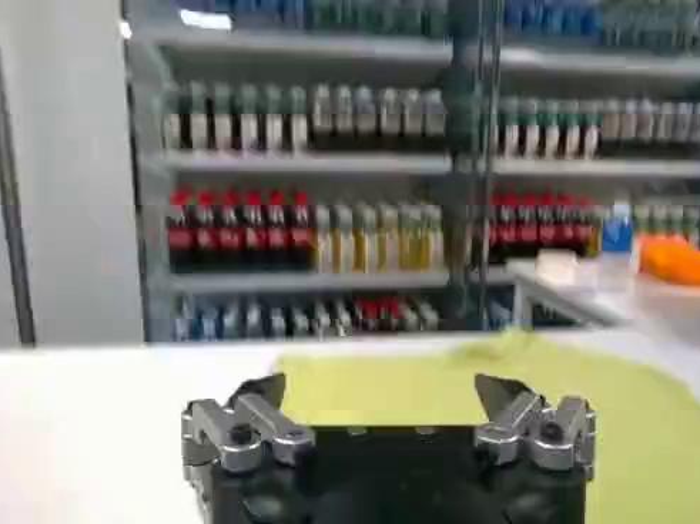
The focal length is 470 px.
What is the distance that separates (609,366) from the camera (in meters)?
0.66

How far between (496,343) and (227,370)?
1.305ft

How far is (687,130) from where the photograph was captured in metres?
1.67

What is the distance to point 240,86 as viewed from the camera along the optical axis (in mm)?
1485

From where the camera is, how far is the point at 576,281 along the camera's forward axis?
1.19m

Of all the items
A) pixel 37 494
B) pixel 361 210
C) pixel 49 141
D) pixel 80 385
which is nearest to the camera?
pixel 37 494

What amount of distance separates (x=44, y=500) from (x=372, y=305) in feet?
3.86

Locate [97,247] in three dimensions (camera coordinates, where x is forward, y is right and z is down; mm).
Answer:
(1893, -1021, -61)

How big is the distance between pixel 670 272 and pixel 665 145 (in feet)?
2.47

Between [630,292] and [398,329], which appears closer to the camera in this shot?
[630,292]

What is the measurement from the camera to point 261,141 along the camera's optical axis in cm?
138.8

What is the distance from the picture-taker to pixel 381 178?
1750 millimetres

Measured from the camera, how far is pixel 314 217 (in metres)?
1.43

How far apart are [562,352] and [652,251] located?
70.9cm

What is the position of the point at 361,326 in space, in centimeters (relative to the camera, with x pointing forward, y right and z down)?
(147.1, 3.6, 20.3)

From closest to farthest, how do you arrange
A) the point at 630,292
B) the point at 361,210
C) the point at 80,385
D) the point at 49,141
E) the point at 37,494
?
1. the point at 37,494
2. the point at 80,385
3. the point at 630,292
4. the point at 361,210
5. the point at 49,141

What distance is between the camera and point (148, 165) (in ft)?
4.23

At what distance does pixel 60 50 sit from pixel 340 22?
110.2 centimetres

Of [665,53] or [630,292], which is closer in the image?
[630,292]

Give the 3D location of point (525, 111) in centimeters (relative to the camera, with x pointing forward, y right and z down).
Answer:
(151.6, 56.7, -48.6)

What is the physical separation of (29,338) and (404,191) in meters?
1.63

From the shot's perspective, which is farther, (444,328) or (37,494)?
(444,328)

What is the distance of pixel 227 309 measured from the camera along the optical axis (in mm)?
1441
